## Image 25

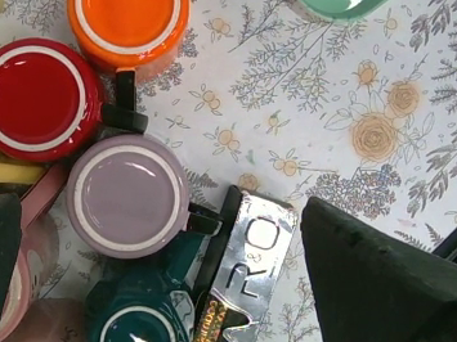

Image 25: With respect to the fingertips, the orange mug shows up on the left side of the frame.
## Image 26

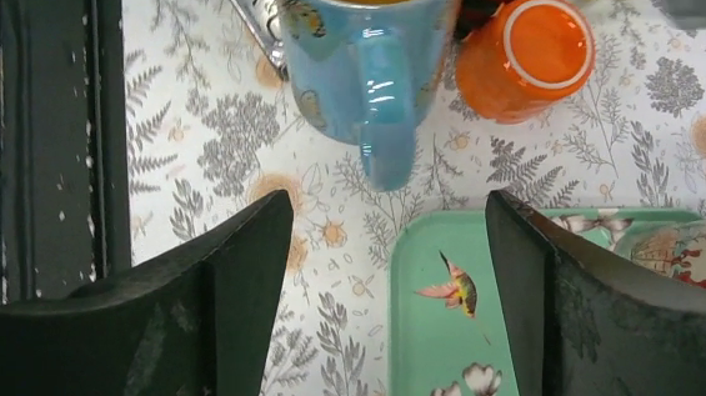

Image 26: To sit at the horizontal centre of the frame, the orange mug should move left.
